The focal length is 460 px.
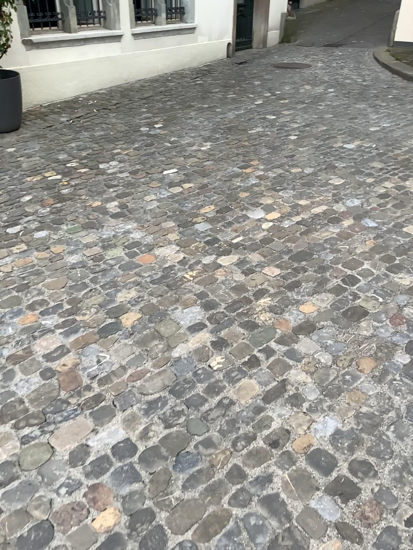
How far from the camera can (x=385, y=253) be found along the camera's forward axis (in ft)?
8.88

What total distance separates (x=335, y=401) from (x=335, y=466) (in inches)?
11.2

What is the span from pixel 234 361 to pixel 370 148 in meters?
3.15

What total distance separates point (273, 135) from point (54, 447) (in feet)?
12.6

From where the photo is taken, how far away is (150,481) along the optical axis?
1517mm

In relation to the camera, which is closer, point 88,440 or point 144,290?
point 88,440

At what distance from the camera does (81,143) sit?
4504mm

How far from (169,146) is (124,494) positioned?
3.51m

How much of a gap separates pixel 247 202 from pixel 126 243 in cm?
99

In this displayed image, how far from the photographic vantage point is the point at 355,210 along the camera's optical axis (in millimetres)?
3199

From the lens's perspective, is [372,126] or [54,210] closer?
[54,210]

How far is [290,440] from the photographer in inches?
64.6

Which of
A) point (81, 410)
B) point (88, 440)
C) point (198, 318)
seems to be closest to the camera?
point (88, 440)

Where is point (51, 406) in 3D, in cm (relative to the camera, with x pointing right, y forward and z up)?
(-60, 178, -54)

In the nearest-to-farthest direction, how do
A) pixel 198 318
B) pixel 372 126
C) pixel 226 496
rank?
1. pixel 226 496
2. pixel 198 318
3. pixel 372 126

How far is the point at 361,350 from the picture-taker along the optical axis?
2.03 meters

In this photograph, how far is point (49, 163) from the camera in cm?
404

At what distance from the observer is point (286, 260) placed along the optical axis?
2650 millimetres

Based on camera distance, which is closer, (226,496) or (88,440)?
(226,496)

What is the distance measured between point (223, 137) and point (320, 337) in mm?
3039

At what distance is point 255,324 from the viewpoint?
85.8 inches

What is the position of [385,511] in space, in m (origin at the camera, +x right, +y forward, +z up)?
(0.56, 1.42, -0.76)

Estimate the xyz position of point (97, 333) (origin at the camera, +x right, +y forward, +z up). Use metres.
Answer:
(-0.51, 2.14, -0.30)
